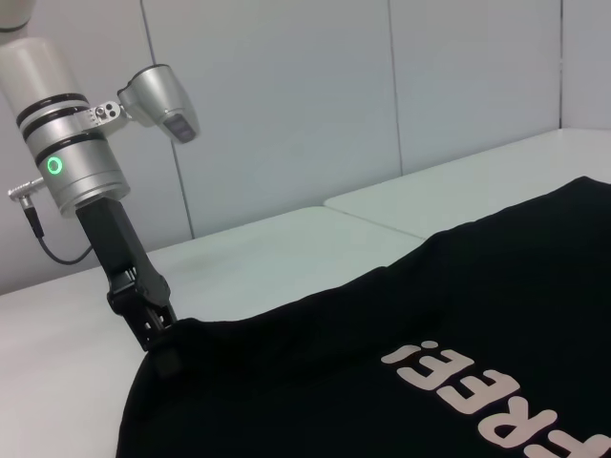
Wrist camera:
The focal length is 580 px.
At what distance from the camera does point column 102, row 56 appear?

That's 763 mm.

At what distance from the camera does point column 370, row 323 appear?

That's 521 mm.

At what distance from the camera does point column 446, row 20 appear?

That's 998 mm.

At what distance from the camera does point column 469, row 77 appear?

That's 1052 mm.

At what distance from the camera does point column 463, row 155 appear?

That's 1091 mm.

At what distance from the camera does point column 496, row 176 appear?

That's 934 mm.

